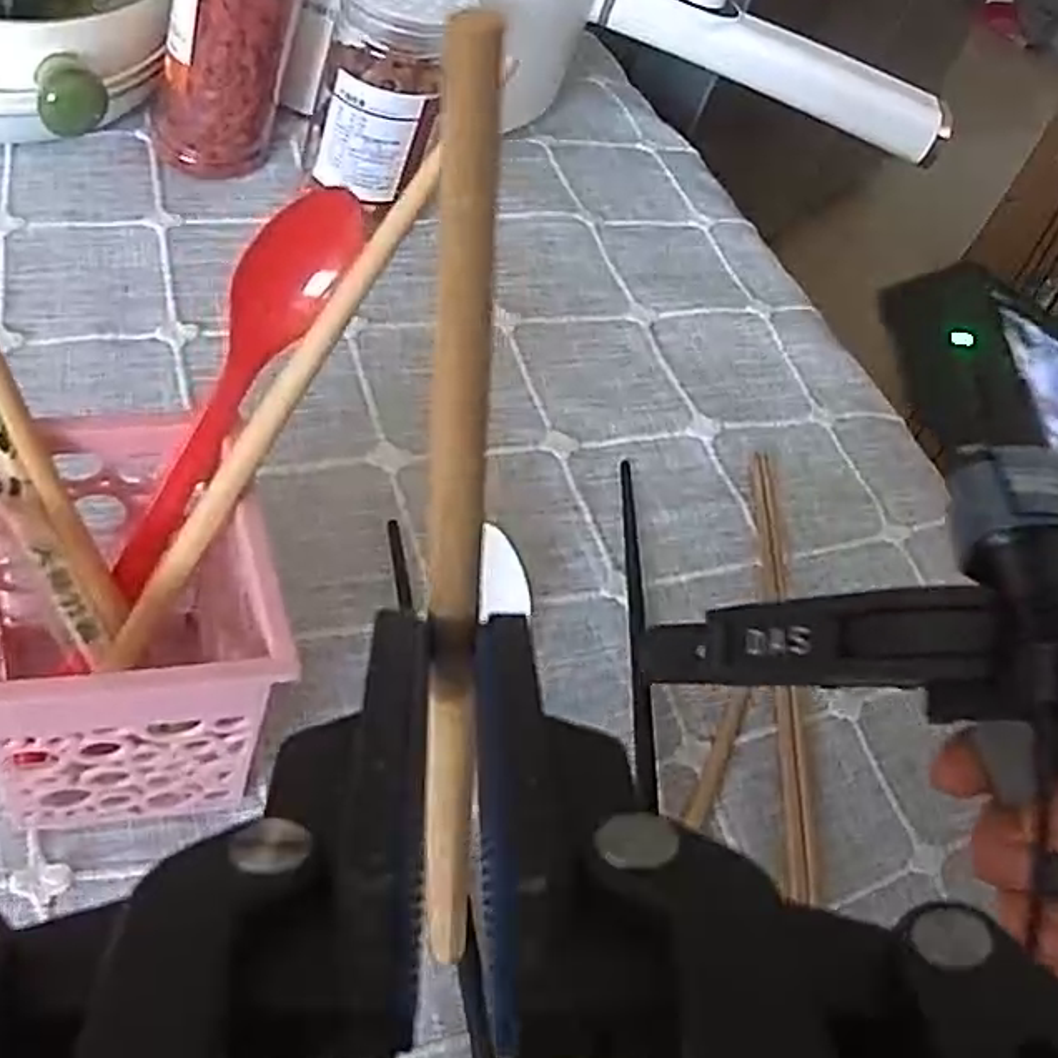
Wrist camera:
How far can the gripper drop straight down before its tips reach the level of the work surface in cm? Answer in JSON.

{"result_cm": 17.8}

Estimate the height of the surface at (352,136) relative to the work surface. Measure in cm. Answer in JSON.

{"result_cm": 5.4}

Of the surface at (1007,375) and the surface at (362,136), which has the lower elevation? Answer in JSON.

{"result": "surface at (362,136)"}

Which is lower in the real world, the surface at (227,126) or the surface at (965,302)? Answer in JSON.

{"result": "surface at (227,126)"}

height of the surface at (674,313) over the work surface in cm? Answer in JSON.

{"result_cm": 0.0}

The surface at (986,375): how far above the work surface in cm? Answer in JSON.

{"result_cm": 18.2}

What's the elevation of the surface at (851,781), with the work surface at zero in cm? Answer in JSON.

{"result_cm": 0.0}

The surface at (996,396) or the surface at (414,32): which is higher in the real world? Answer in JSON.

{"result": "surface at (996,396)"}

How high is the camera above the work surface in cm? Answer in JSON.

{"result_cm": 29.3}

